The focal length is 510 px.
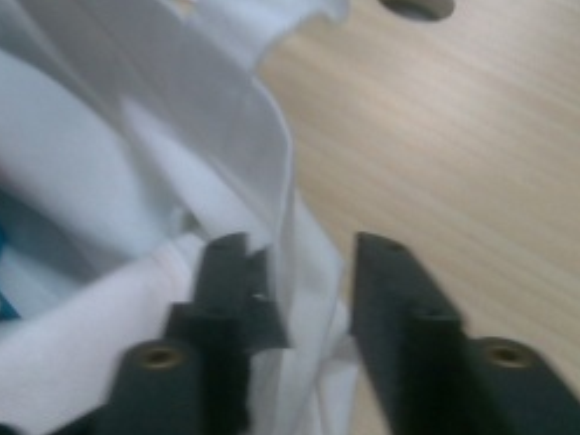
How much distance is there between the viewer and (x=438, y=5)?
32.1cm

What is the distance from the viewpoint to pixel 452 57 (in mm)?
294

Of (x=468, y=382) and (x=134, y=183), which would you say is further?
(x=134, y=183)

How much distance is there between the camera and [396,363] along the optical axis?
3.12 inches

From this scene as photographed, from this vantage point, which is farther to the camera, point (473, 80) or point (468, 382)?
point (473, 80)

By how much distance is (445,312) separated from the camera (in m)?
0.08

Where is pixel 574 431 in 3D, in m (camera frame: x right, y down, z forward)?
(0.031, 0.024, 0.057)

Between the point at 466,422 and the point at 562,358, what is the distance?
154 millimetres

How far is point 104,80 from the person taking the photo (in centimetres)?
19.6

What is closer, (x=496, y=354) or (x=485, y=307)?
(x=496, y=354)

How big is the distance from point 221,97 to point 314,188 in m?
0.07

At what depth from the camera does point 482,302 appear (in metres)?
0.21

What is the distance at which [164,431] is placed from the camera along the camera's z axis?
2.13 inches

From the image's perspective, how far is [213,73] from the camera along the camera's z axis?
0.18 meters

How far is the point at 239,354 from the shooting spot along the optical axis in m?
0.08

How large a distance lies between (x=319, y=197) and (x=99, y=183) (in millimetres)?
92

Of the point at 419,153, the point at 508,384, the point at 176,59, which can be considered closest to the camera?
the point at 508,384

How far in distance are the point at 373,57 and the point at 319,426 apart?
0.20 metres

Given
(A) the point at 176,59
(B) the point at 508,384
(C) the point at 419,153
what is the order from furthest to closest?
(C) the point at 419,153
(A) the point at 176,59
(B) the point at 508,384

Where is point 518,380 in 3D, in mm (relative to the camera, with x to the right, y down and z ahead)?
(29, 21, 66)

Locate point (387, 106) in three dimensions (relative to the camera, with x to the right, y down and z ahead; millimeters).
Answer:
(48, -56, 264)

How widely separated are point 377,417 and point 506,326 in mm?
67

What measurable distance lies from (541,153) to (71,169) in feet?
0.72
